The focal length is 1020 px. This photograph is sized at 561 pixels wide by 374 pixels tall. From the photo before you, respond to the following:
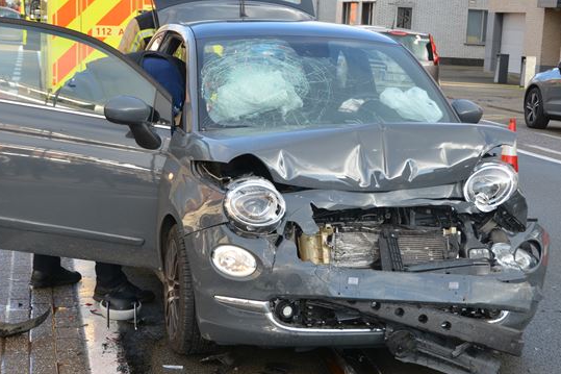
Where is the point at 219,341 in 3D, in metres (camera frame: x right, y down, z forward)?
(-0.28, 0.70, 4.66)

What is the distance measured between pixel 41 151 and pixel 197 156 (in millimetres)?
1019

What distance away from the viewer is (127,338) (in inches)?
215

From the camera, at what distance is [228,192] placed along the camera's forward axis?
4575 mm

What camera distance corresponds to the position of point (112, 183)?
5.34m

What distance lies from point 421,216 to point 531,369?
982 mm

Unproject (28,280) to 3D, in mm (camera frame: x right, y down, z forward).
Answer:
(-1623, 604, 6681)

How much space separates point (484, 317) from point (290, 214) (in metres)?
1.01

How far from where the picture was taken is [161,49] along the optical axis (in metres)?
6.66

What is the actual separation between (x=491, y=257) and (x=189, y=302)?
4.70 ft

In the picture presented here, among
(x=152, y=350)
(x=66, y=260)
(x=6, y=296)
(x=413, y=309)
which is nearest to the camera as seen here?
(x=413, y=309)

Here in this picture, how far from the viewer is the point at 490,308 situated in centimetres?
459

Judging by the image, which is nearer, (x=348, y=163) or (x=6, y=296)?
(x=348, y=163)

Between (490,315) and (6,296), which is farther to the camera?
(6,296)

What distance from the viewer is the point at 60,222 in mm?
5447

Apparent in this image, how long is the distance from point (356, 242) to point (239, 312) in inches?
25.0

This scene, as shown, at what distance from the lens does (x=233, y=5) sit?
1094 cm

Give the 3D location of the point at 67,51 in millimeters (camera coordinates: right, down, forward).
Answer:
(-1172, -744, 5673)

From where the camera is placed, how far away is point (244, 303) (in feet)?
14.8

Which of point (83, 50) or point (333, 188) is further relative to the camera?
point (83, 50)

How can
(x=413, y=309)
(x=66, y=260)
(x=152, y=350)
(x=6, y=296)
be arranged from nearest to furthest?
(x=413, y=309) < (x=152, y=350) < (x=6, y=296) < (x=66, y=260)

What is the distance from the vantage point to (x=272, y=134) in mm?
4874

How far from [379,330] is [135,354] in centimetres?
135
